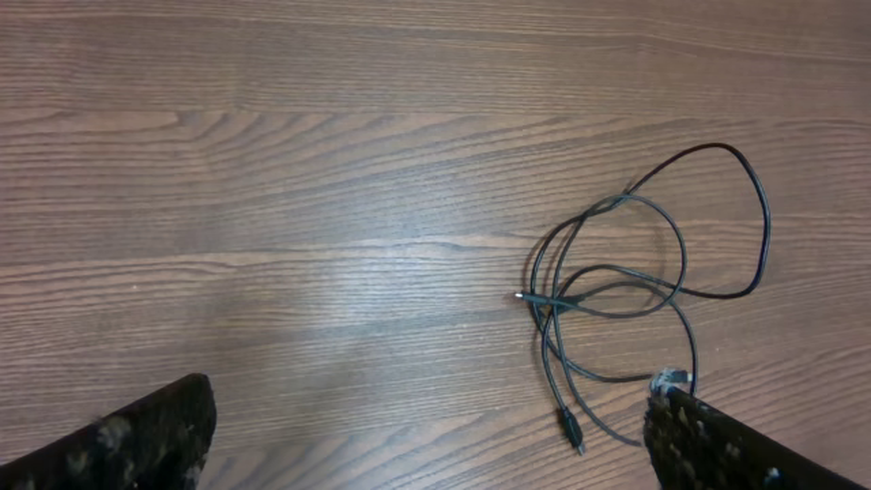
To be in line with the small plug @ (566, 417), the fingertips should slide 4.8 in right.
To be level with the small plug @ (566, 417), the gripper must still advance 9.0 in.
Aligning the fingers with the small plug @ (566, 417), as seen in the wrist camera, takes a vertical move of 9.9 in down.
